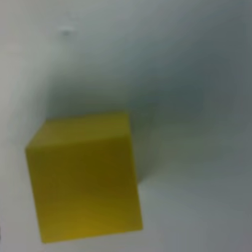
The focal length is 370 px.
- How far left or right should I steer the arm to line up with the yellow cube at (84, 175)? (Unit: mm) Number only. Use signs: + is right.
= -19
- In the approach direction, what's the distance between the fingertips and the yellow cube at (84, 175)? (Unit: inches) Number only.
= 0.9
